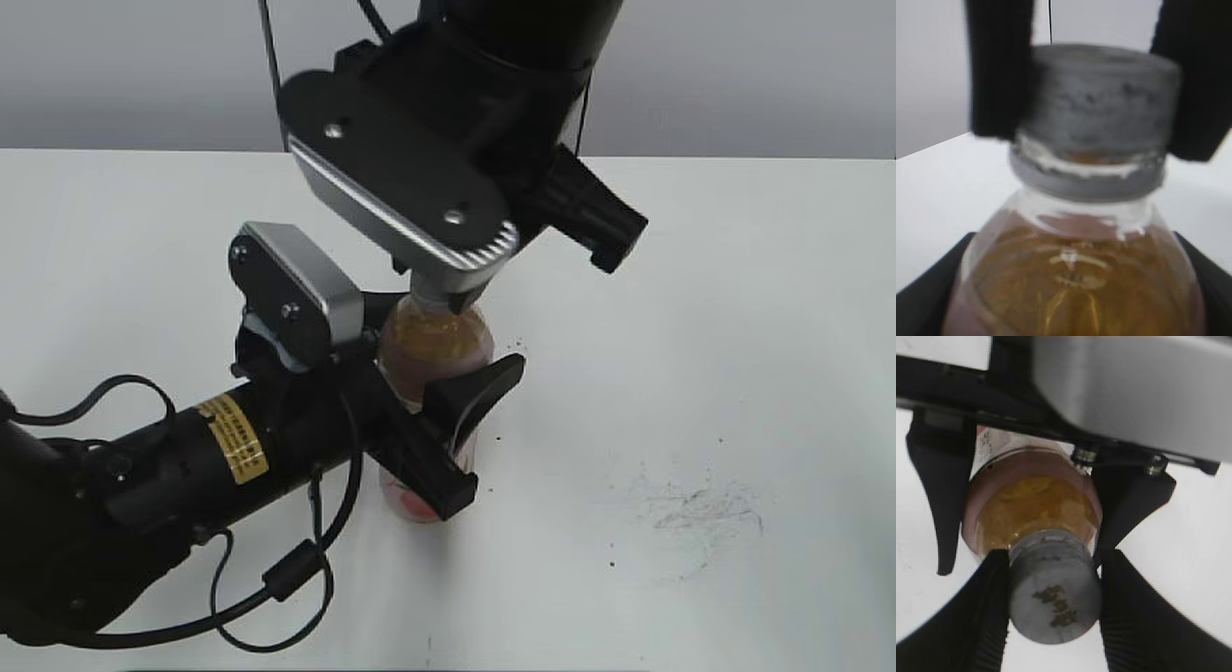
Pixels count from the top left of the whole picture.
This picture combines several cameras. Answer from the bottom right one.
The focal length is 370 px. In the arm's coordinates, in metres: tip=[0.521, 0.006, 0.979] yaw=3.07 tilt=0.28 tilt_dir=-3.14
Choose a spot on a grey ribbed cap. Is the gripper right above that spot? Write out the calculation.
Grey ribbed cap: at (1054, 595)
Going straight down, the gripper lands at: (1056, 580)
Error right in the picture ≈ -0.006 m
Error up in the picture ≈ 0.010 m (measured parallel to the ground, though from here the point appears below the landing spot)
Picture right, in the arm's axes = (cos(yaw), sin(yaw)) = (cos(3.07), sin(3.07)) = (-0.997, 0.072)
Picture up, in the arm's axes = (-sin(yaw), cos(yaw)) = (-0.072, -0.997)
Move = error right × picture right + error up × picture up = -0.006 × (-0.997, 0.072) + 0.010 × (-0.072, -0.997) = (0.005, -0.010) m
New position = tip + move = (0.521, 0.006) + (0.005, -0.010) = (0.526, -0.004) m
Length of the move = √(0.005² + (-0.010)²) = 0.011 m
Lined up (within 0.02 m)? 0.011 < 0.02, so yes
